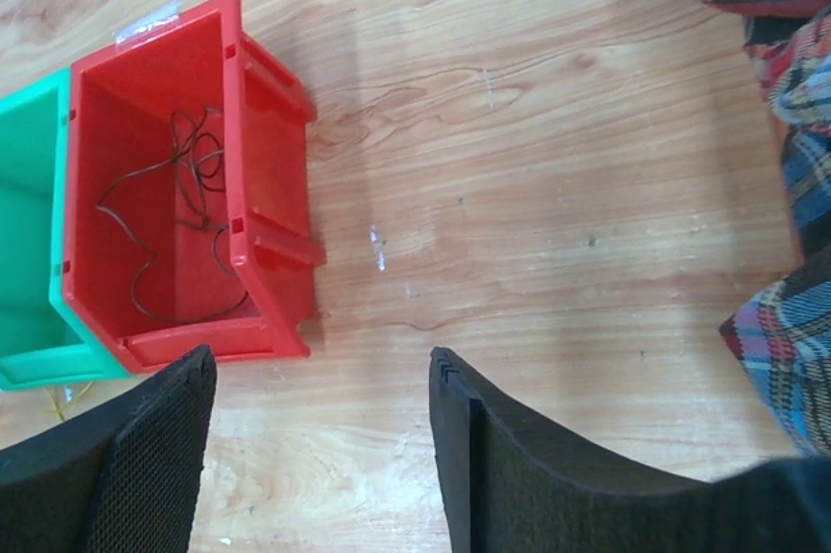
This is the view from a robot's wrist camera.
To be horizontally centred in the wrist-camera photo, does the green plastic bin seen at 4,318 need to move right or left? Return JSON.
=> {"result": "right"}
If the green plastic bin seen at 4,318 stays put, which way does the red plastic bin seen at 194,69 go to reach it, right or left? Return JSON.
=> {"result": "left"}
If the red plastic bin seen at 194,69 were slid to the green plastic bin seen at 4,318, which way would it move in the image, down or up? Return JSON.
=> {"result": "down"}
